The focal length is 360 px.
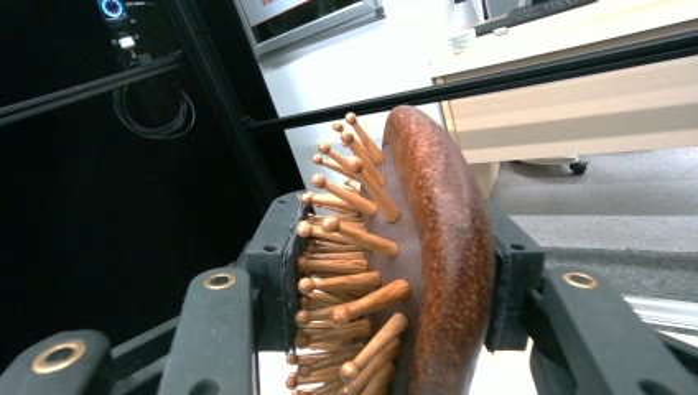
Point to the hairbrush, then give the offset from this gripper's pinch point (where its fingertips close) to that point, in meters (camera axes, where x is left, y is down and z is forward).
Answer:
(428,272), offset (-0.007, 0.006, -0.043)

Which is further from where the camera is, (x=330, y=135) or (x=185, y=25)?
(x=330, y=135)

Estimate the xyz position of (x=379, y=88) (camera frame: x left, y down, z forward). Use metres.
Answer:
(-0.119, -0.407, 1.316)

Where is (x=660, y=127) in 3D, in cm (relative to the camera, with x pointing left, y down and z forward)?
(-90.7, -20.5, 102.5)

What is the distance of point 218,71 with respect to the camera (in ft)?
4.27

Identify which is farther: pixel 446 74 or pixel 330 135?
pixel 330 135

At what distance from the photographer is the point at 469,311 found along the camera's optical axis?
6.6 centimetres

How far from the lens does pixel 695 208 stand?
1.23m

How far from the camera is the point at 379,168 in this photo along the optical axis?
0.11 metres

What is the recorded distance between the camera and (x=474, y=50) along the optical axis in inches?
43.55

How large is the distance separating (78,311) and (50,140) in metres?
0.53

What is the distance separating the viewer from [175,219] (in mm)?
1329

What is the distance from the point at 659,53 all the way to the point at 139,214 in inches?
58.22

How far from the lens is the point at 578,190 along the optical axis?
4.978 feet

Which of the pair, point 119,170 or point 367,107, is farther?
point 119,170

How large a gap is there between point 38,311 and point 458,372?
1378 mm

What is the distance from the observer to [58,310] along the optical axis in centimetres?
107.5

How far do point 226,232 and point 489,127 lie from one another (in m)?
1.10
